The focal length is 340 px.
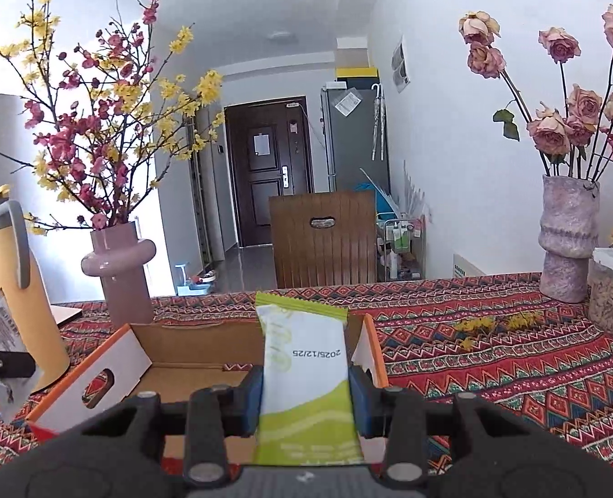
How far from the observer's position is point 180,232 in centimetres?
311.0

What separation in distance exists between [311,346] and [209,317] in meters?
0.51

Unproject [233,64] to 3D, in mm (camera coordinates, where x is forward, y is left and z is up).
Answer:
(4114, 988, 2590)

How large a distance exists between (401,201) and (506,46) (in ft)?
6.01

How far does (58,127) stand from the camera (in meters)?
0.38

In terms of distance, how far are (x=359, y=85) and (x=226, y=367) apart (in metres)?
3.09

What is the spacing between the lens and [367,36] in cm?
310.5

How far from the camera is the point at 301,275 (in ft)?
4.15

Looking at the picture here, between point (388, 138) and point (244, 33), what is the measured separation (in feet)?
6.76

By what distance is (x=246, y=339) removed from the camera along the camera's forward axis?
40.4cm

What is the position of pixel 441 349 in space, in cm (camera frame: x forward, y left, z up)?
(41.0, -18.1, -13.0)

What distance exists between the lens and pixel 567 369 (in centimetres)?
31.3

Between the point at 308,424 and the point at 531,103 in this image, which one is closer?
the point at 308,424

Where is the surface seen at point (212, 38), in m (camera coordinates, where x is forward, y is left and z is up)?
(3.261, 1.061, 2.479)

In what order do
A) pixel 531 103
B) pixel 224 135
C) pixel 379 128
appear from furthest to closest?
pixel 224 135 > pixel 379 128 > pixel 531 103

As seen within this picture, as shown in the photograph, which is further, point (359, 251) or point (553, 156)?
point (359, 251)

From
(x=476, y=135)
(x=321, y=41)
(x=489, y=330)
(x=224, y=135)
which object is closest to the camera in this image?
(x=489, y=330)

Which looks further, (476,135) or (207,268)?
(207,268)

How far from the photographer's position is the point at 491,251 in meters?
1.15

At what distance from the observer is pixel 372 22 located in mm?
2743

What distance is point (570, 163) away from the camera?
44.8 cm

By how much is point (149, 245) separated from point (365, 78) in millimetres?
2981

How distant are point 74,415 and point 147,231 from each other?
2751mm
